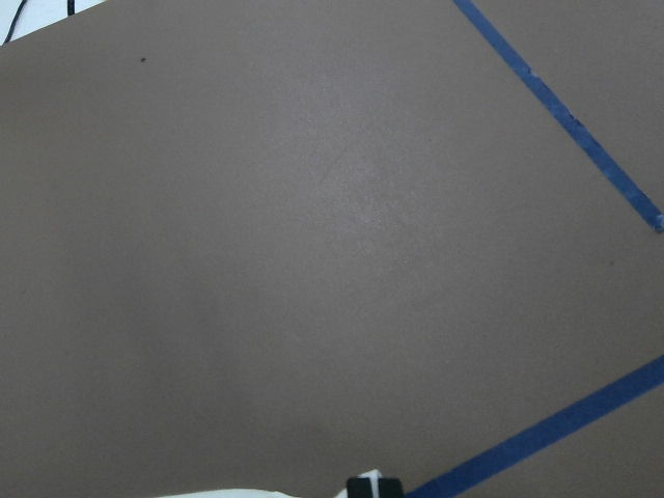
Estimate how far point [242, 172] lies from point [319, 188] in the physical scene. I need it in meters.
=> Point [242, 172] lies at a distance from point [319, 188] of about 0.049 meters.
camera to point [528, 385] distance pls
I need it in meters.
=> Seen from the camera, point [528, 385] lies at a depth of 0.222 meters.
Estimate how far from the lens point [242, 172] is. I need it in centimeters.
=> The depth of point [242, 172] is 29.1 centimeters.
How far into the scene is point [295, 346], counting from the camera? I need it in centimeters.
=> Point [295, 346] has a depth from the camera of 24.3 centimeters.
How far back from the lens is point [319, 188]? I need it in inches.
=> From the viewpoint of this photo, point [319, 188] is 11.0 inches away.
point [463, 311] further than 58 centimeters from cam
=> no
